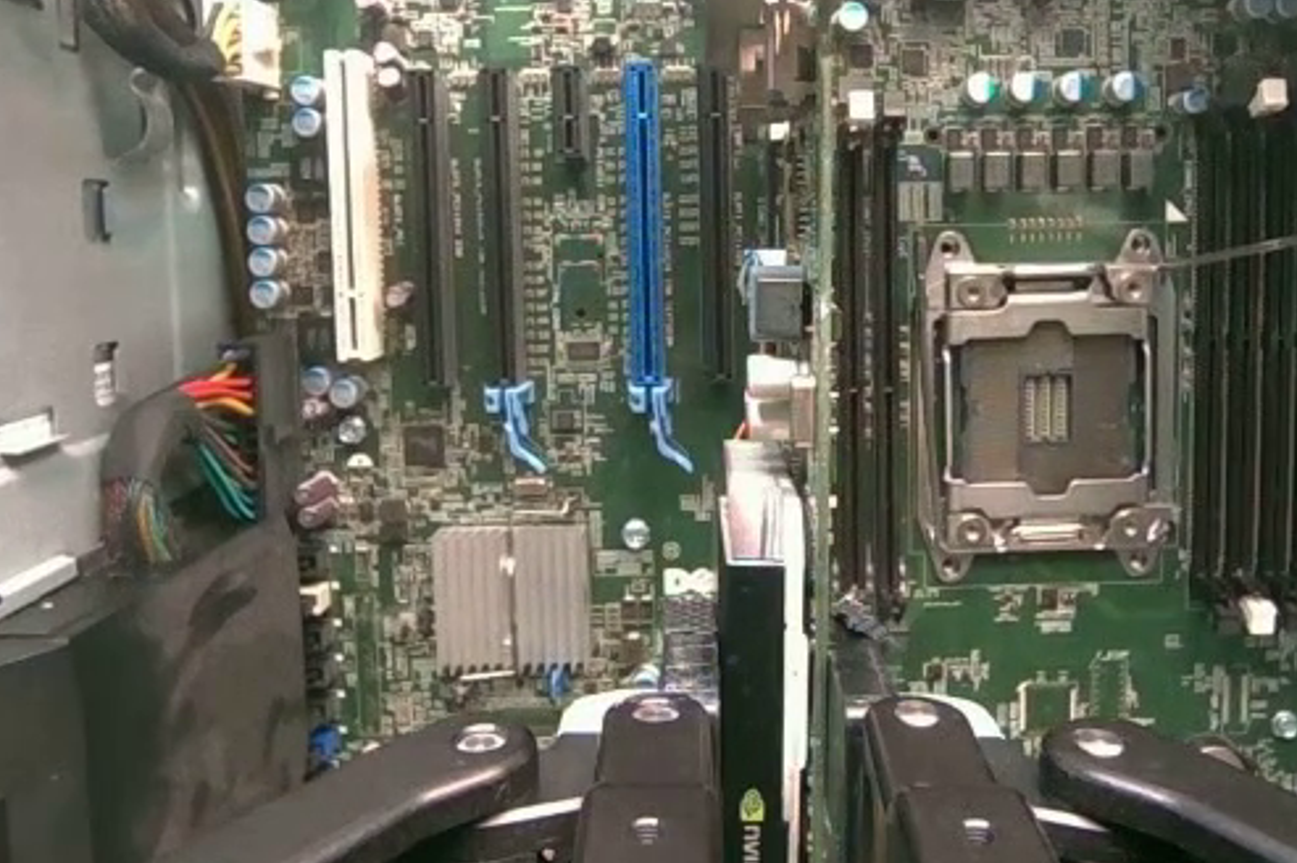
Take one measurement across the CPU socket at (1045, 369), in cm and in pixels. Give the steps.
Real size ≈ 8.4 cm
Edges: (1044, 263), (1048, 549)
Size in the image = sqrt((1048 - 1044)^2 + (549 - 263)^2) = 286 px
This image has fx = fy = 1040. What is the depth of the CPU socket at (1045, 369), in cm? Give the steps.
Depth = focal length * real size / size in the image = 1040 * 8.4 / 286 = 30.5 cm
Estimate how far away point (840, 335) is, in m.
0.299
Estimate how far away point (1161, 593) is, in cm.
30.8
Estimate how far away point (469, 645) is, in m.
0.302
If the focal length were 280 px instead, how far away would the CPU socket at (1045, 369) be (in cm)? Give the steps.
Depth = focal length * real size / size in the image = 280 * 8.4 / 286 = 8.2 cm
